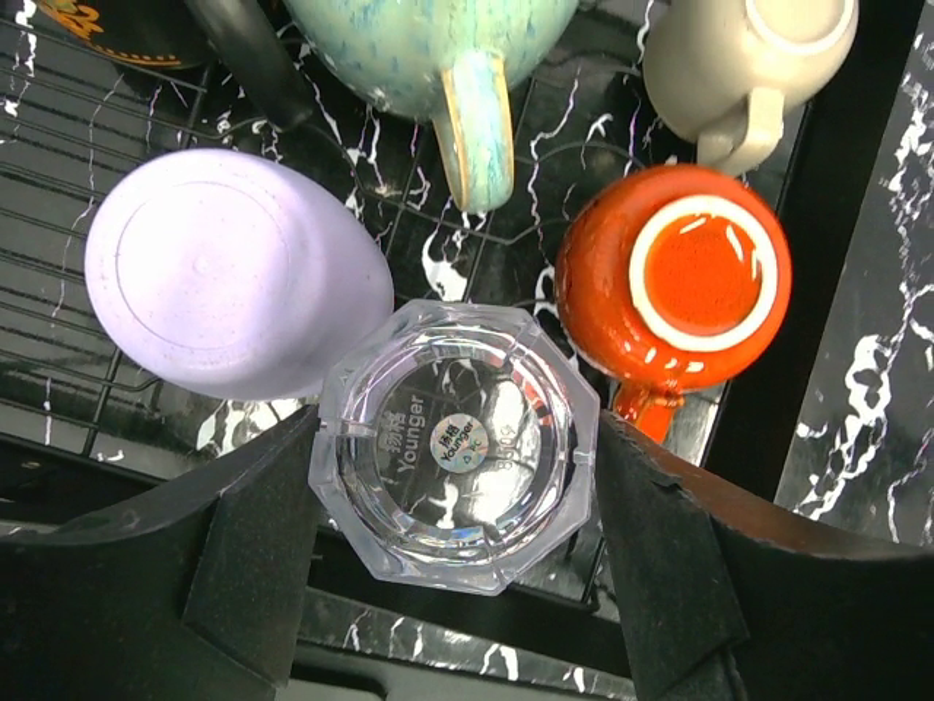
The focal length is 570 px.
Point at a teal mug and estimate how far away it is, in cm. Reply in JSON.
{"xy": [440, 62], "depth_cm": 16.7}
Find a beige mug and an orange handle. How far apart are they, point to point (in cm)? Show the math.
Beige mug: at (727, 64), depth ≈ 20.0 cm
Orange handle: at (650, 409), depth ≈ 20.4 cm
Gap in the image plane ≈ 12.6 cm
Depth gap = 20.4 - 20.0 = 0.4 cm
Total distance = sqrt(gap in the image plane^2 + depth gap^2) = sqrt(12.6^2 + 0.4^2) = 12.6 cm
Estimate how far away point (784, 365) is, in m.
0.219
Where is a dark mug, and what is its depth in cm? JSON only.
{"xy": [143, 32], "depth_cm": 19.5}
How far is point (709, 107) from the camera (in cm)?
21.7
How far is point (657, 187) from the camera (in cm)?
18.8
